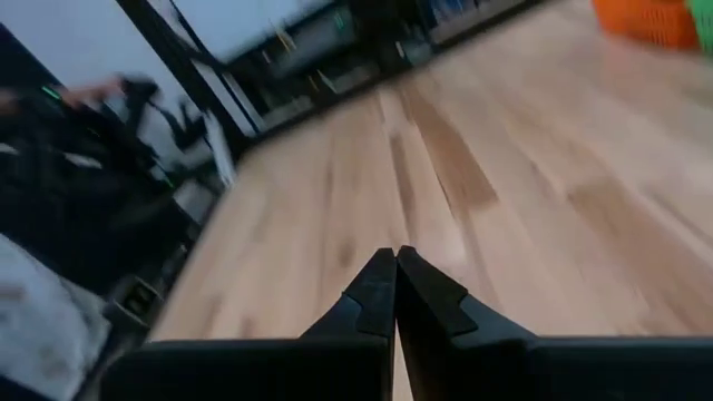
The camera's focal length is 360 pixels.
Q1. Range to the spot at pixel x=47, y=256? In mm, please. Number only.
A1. 1971

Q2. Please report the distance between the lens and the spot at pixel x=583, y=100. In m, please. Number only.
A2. 0.373

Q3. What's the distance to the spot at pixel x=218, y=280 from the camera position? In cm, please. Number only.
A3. 43.2

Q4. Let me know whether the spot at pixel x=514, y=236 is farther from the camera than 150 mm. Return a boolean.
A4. True

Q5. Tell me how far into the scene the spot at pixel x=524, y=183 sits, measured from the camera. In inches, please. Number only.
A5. 12.6

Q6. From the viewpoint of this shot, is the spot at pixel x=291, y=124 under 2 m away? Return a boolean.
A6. True

